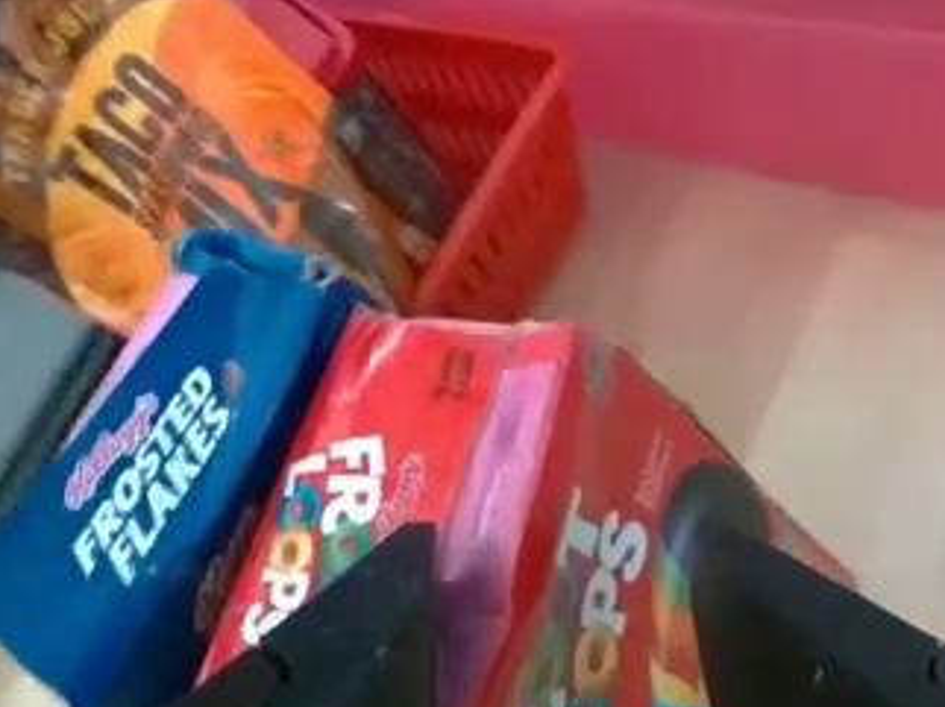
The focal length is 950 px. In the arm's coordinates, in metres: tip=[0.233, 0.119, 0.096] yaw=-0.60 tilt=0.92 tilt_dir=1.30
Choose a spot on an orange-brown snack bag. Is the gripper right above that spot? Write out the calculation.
Orange-brown snack bag: at (89, 112)
Where the gripper would land: (559, 556)
Gap right in the picture ≈ -0.105 m
Gap up in the picture ≈ 0.117 m
Picture right, in the arm's axes = (cos(yaw), sin(yaw)) = (cos(-0.60), sin(-0.60)) = (0.825, -0.565)
Picture up, in the arm's axes = (-sin(yaw), cos(yaw)) = (0.565, 0.825)
Move = gap right × picture right + gap up × picture up = -0.105 × (0.825, -0.565) + 0.117 × (0.565, 0.825) = (-0.021, 0.156) m
New position = tip + move = (0.233, 0.119) + (-0.021, 0.156) = (0.212, 0.275) m
Distance to move = √((-0.021)² + 0.156²) = 0.157 m
Lined up (within 0.02 m)? 0.157 ≥ 0.02, so no
